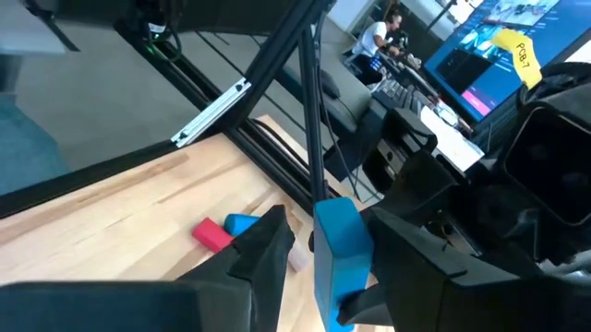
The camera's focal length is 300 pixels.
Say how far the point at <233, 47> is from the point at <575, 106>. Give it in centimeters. 337.7
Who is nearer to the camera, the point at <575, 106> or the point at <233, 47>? point at <575, 106>
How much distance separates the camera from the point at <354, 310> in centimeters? 11.4
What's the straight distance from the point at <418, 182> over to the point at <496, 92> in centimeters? 70.9
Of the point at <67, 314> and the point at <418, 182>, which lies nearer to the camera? point at <67, 314>
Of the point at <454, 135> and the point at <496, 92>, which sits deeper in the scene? point at <454, 135>
